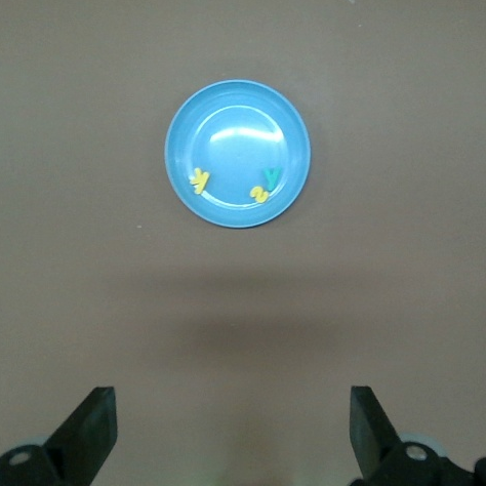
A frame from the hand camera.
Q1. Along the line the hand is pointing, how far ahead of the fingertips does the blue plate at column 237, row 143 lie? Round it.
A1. 16 in.

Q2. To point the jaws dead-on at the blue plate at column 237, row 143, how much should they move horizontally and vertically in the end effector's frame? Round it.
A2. Left 1 in and up 7 in.

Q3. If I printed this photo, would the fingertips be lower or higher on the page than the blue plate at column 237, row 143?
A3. Lower.

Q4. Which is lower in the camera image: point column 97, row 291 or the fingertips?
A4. The fingertips.

